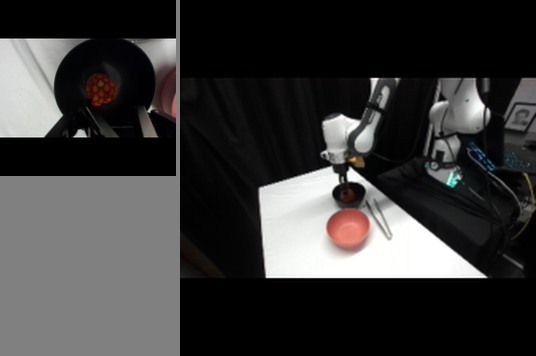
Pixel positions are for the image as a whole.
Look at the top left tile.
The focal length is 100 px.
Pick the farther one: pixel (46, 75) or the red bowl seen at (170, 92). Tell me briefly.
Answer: Pixel (46, 75) is the more distant one.
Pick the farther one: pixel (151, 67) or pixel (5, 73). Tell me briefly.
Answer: Pixel (5, 73) is the more distant one.
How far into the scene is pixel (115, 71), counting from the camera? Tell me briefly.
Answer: It's about 8.4 inches away.
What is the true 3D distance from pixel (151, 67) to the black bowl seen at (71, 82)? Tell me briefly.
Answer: My estimate is 5.8 inches.
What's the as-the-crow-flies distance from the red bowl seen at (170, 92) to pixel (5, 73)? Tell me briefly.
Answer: Around 13.9 inches, point to point.
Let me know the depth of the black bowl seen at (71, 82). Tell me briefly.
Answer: It's roughly 7.9 inches from the lens.
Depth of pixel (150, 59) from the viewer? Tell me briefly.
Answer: Somewhere near 8.2 inches.
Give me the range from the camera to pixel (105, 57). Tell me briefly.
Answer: Estimated at 7.9 inches.
